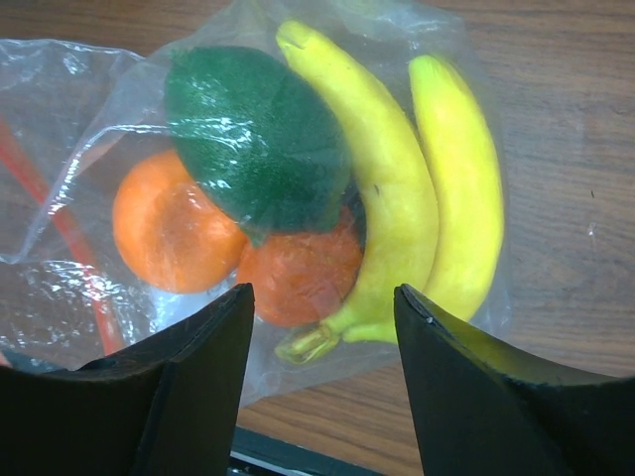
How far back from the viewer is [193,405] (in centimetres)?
8.3

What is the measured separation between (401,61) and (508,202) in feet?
0.35

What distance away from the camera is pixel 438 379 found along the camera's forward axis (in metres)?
0.09

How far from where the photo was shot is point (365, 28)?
232 mm

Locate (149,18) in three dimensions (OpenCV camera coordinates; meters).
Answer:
(-0.118, -0.152, 0.259)

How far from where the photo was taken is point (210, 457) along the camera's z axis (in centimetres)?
9.5

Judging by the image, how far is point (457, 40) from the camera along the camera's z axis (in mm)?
224

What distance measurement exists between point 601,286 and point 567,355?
4.9 centimetres

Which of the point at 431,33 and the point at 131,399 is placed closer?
the point at 131,399

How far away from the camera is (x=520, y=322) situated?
246mm

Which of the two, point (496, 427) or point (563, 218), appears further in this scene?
point (563, 218)

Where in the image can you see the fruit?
(402, 198)

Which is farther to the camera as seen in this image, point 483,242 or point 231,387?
point 483,242

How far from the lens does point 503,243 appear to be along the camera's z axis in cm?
23.9

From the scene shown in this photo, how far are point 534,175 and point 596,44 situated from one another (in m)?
0.07

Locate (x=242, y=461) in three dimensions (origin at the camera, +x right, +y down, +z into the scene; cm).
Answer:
(-6.7, 17.5, 31.1)

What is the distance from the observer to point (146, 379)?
6.2cm

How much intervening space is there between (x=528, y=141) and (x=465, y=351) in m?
0.19
